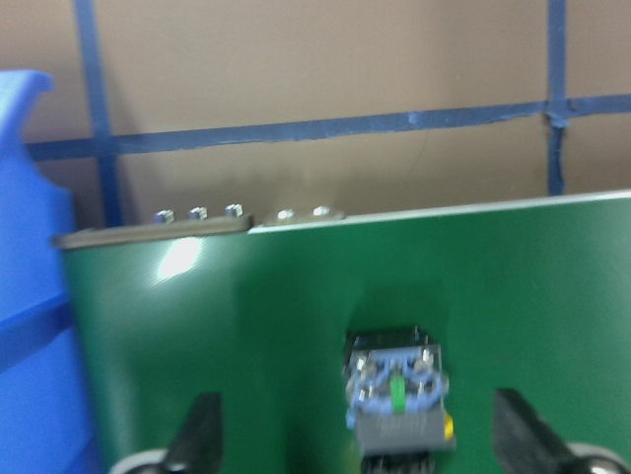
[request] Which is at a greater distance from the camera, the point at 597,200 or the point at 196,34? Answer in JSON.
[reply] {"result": "point at 196,34"}
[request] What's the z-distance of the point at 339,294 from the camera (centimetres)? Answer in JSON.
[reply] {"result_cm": 18.8}
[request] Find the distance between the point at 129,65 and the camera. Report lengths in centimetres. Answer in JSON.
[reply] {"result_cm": 24.4}
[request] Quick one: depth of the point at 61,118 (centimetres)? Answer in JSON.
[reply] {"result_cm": 24.7}
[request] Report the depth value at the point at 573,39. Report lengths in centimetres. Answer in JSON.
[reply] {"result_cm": 24.9}
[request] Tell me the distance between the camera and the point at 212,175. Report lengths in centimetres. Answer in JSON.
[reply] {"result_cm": 25.3}
